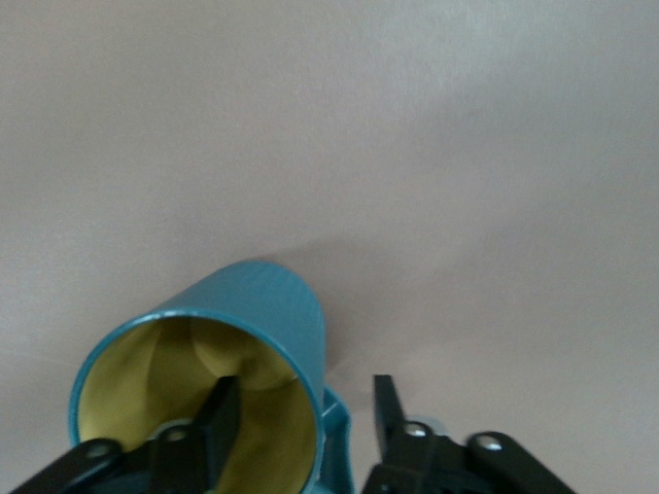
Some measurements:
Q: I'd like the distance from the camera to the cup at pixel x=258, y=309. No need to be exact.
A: About 13 centimeters
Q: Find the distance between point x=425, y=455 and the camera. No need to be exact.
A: About 10 centimeters
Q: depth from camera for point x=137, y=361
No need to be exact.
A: About 16 centimeters
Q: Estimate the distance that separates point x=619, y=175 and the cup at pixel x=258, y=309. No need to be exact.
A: About 19 centimeters
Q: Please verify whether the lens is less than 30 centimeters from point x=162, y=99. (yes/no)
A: Yes
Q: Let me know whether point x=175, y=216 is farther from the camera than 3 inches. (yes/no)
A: Yes
